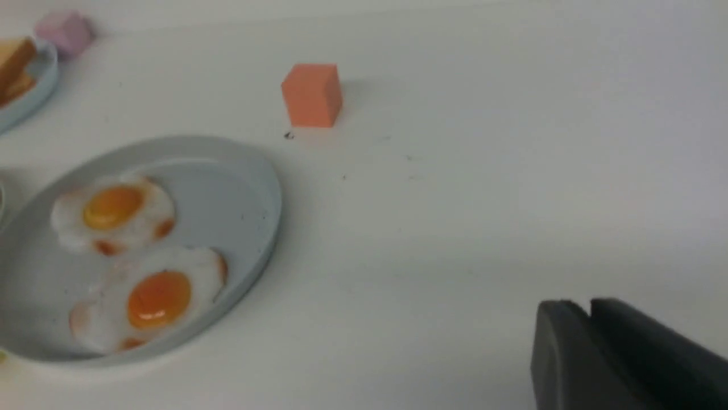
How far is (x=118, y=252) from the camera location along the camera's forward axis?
0.339 metres

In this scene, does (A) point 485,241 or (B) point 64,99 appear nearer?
(A) point 485,241

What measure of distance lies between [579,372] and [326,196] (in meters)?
0.283

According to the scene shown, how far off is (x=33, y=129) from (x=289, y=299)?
332 millimetres

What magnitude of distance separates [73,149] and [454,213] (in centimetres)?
32.6

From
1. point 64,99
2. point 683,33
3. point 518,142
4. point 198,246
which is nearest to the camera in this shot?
point 198,246

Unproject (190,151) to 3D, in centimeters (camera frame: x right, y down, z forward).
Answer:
(-14.1, -4.8, 39.5)

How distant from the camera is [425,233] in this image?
32.3cm

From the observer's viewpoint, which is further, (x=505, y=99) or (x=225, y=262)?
(x=505, y=99)

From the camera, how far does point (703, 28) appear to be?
46.0 cm

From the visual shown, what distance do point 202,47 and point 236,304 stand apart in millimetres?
347

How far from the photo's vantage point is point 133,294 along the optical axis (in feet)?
0.996

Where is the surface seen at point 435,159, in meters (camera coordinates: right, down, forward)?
(0.044, -0.040, 0.372)

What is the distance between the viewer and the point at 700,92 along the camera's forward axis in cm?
39.3

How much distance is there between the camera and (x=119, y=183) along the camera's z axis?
381mm

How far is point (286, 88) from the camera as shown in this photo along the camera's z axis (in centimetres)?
39.7

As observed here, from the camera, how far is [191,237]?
34.1cm

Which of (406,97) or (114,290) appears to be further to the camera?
(406,97)

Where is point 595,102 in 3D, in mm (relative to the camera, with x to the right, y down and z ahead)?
(169, -86, 398)

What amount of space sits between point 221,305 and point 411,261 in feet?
0.364

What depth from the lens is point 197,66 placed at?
0.514m

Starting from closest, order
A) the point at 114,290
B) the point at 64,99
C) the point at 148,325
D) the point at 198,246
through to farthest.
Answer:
the point at 148,325 → the point at 114,290 → the point at 198,246 → the point at 64,99

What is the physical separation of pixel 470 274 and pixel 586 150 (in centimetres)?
13.7
